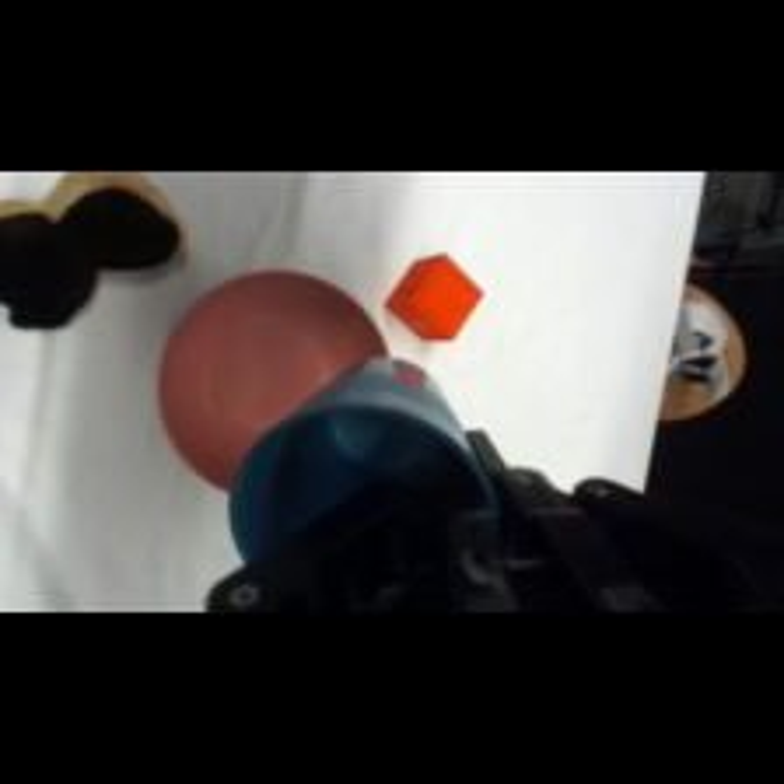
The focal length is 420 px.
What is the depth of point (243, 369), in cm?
35.7
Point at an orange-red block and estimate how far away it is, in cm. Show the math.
Location: (432, 295)
Endpoints: (408, 275), (464, 323)
Apparent size = sqrt((464 - 408)^2 + (323 - 275)^2) = 74 px
True size: about 6.7 cm
Depth = focal length * true size / apparent size = 420 * 6.7 / 74 = 38.0 cm
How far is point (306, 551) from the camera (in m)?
0.093
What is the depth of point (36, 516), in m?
0.312
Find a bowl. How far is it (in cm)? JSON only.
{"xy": [246, 376], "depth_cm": 35.9}
